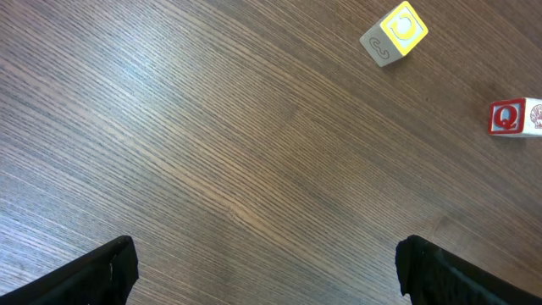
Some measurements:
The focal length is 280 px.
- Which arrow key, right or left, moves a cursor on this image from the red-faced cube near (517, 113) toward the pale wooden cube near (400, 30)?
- left
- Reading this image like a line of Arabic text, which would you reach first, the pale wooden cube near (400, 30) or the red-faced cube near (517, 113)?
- the red-faced cube
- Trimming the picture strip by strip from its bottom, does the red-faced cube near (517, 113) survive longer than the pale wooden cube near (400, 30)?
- no
